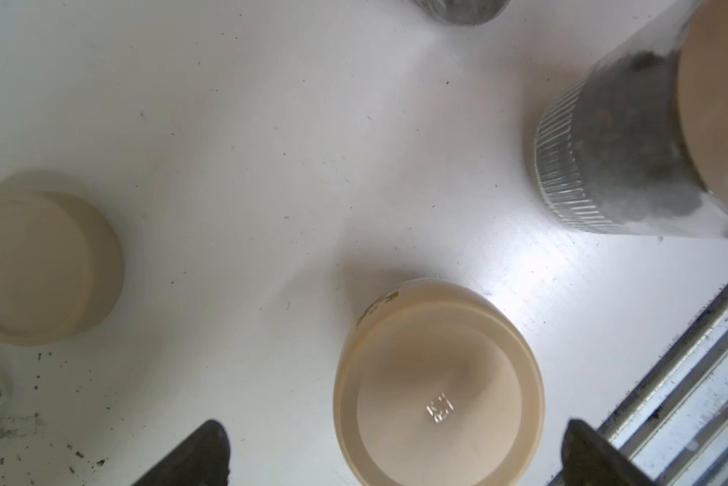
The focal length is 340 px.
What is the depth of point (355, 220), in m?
0.196
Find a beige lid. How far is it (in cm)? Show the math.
Location: (438, 380)
Endpoints: (338, 373), (541, 429)
Size in the image = √((541 − 338)² + (429 − 373)²) = 211 px
True size ≈ 7.8 cm
Distance = focal length × true size / size in the image = 340 × 7.8 / 211 = 12.6 cm
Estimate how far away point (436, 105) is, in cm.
19.1
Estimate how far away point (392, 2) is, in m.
0.187
